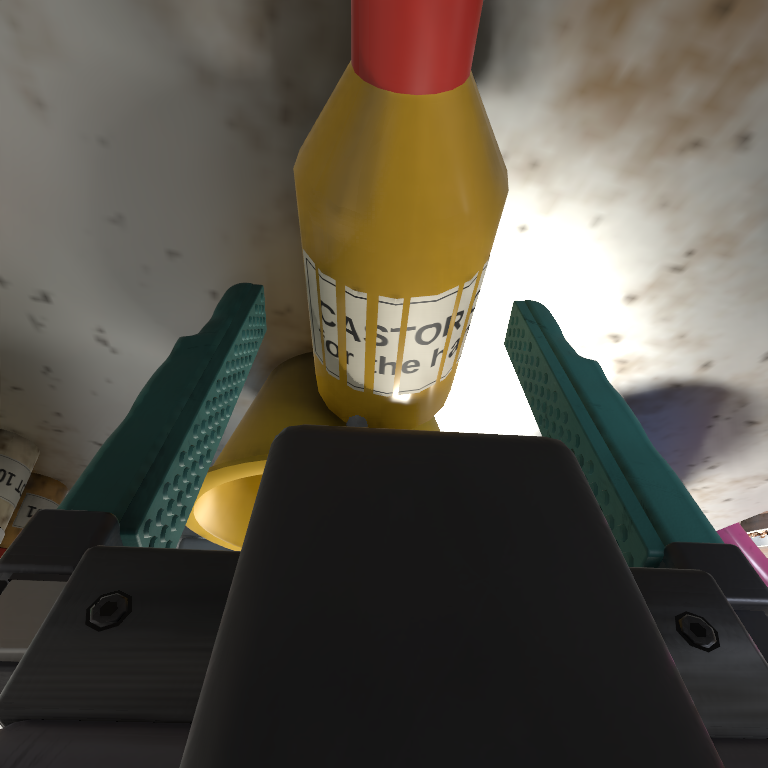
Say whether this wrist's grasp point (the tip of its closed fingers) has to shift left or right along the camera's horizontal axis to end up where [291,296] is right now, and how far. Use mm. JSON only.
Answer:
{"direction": "left", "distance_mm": 42}

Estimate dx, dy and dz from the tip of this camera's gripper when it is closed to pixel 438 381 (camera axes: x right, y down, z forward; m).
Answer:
(0.019, 0.022, 0.017)

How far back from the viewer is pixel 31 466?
0.345 metres

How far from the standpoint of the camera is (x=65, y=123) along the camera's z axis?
159mm

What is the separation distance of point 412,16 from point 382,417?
128 mm

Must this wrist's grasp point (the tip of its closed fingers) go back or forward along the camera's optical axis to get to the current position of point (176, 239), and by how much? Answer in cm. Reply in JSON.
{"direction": "forward", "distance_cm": 2.9}

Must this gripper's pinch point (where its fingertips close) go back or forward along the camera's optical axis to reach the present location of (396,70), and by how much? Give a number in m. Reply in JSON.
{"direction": "back", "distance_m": 0.061}

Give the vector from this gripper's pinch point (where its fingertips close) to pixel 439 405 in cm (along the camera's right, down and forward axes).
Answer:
(2.2, 3.2, 3.9)

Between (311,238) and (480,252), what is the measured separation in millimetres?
47

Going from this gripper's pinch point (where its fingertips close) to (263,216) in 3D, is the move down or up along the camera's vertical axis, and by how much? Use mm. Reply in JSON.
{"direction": "up", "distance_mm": 39}

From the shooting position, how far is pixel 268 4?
0.431 ft

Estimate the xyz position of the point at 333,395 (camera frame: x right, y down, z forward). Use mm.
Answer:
(-20, 5, 196)

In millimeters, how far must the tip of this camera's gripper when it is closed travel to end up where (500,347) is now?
98

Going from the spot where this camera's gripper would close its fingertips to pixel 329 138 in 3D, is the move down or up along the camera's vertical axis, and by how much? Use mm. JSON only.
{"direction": "up", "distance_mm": 37}

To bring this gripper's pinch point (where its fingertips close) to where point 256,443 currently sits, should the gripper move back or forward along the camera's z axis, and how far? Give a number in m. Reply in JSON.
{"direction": "forward", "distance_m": 0.042}

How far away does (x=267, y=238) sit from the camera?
0.195 m

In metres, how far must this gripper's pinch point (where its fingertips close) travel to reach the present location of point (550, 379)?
0.061

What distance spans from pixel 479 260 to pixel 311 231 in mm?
48

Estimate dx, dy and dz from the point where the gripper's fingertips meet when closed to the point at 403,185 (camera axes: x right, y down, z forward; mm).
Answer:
(3, -24, -50)

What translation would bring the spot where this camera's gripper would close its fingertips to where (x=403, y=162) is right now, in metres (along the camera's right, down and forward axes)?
(0.003, -0.028, -0.052)
